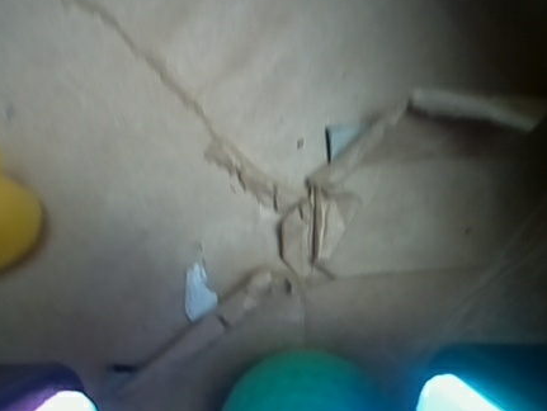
Estimate how far from the lens the spot at pixel (69, 246) is. Answer in cm. Number only. 9.2
what depth is the spot at pixel (324, 10) at
Answer in cm. Number only. 10.5
Estimate how far from the lens the spot at pixel (52, 199) is. Answer in cm. Number only. 9.1
Please tell me the depth of the spot at pixel (114, 286) as seen from the camera. Answer in cm. Number only. 9.4
Guess how far the spot at pixel (163, 136) is from the lens. Answer in cm. Number only. 9.7
The spot at pixel (482, 319) — depth in cm? Number only. 11.0
Depth estimate for the spot at pixel (270, 36), please. Answer in cm. Number only. 10.2
